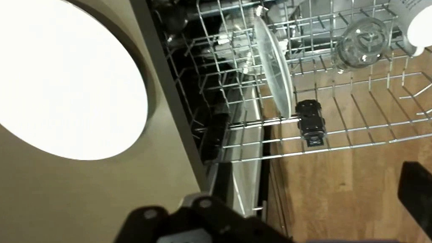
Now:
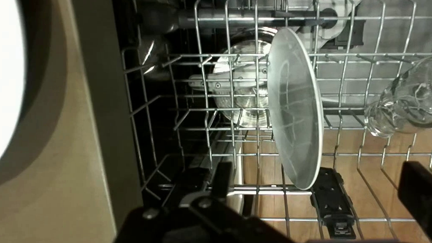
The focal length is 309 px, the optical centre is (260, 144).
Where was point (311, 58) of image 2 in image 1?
[285, 25]
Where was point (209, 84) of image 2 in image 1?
[217, 54]
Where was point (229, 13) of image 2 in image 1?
[221, 4]
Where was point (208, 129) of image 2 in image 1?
[222, 87]
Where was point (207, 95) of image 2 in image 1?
[217, 63]
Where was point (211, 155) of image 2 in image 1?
[228, 103]
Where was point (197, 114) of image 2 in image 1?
[213, 76]
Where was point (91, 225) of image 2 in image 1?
[176, 154]
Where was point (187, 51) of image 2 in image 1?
[198, 34]
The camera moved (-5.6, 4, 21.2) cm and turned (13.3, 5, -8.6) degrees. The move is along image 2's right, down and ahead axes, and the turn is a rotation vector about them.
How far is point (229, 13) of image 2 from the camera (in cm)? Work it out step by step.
Same point in image 1: (221, 4)
Lens distortion: small
Without the rotation = (221, 4) rotated by (-13.3, -5, 8.6) degrees = (212, 76)
Parallax in y = 76 - 13 = 63 px
Pixels from centre = 76 - 144 = -68 px
Depth = (focal length * move down - pixels from centre * move ahead) / parallax = (309 * 4 - (-68) * 21.2) / 63 = (1236 - (-1441.6)) / 63 = 2677.6 / 63 = 42.5 cm
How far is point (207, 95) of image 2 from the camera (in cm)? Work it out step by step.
Same point in image 1: (217, 63)
Lens distortion: small
Without the rotation = (217, 63) rotated by (-13.3, -5, 8.6) degrees = (198, 128)
Parallax in y = 128 - 95 = 33 px
Pixels from centre = 128 - 144 = -16 px
Depth = (focal length * move down - pixels from centre * move ahead) / parallax = (309 * 4 - (-16) * 21.2) / 33 = (1236 - (-339.2)) / 33 = 1575.2 / 33 = 47.7 cm
